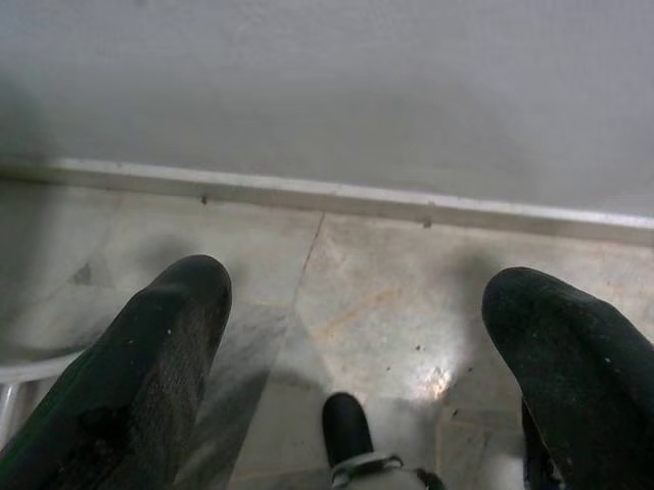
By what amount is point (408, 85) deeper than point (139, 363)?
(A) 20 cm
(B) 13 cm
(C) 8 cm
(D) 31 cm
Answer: D
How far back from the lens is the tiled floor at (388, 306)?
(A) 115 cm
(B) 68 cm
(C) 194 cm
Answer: B
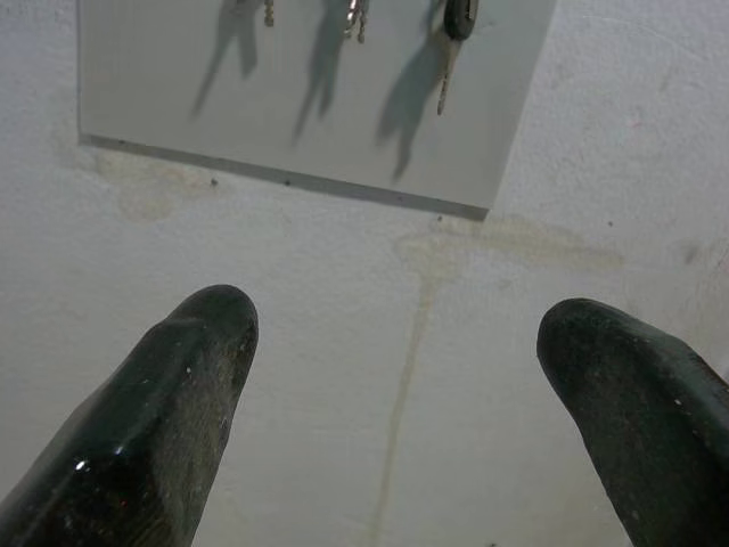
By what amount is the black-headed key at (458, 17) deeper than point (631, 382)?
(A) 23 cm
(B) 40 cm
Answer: A
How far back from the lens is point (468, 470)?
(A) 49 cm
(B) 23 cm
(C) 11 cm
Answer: A
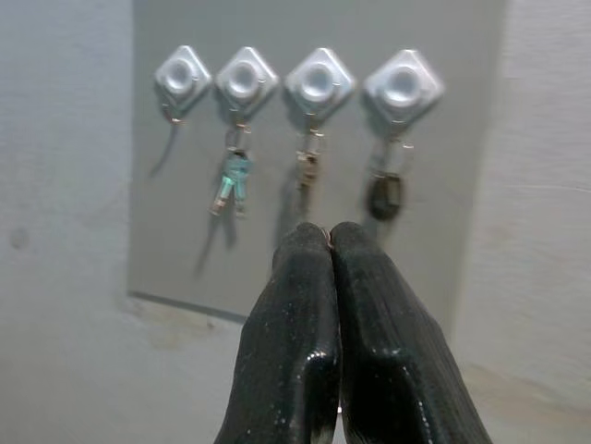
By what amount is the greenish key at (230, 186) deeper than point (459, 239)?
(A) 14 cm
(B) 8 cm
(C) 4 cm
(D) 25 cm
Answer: C
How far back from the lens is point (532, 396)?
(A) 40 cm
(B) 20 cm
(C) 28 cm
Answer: C
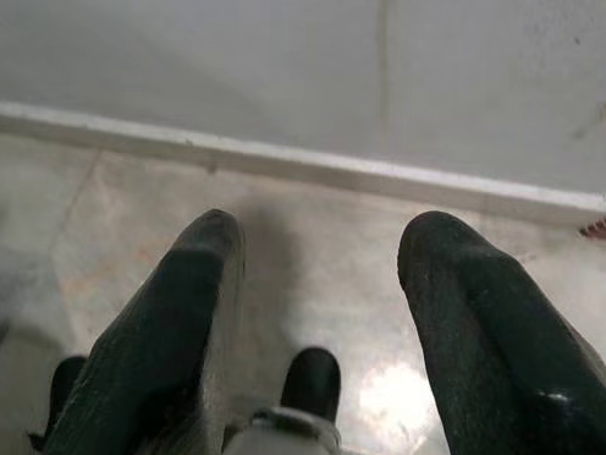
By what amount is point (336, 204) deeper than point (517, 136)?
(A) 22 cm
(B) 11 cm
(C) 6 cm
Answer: A
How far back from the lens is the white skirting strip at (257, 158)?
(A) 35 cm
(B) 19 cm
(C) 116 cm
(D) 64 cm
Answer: D
